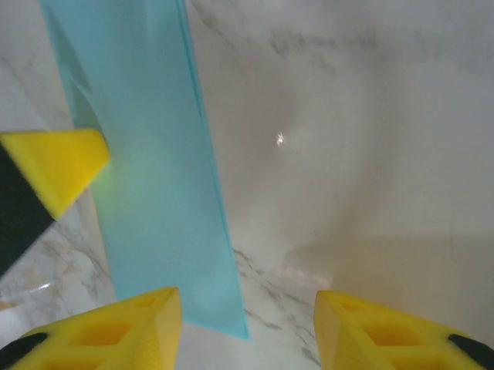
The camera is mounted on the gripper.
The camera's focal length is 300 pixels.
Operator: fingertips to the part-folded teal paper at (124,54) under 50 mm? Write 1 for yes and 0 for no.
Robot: 0
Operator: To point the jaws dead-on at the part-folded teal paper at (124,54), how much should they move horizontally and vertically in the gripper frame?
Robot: left 55 mm, then up 70 mm
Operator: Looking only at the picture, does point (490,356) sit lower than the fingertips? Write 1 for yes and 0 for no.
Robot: 1
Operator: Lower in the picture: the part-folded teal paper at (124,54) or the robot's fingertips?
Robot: the robot's fingertips
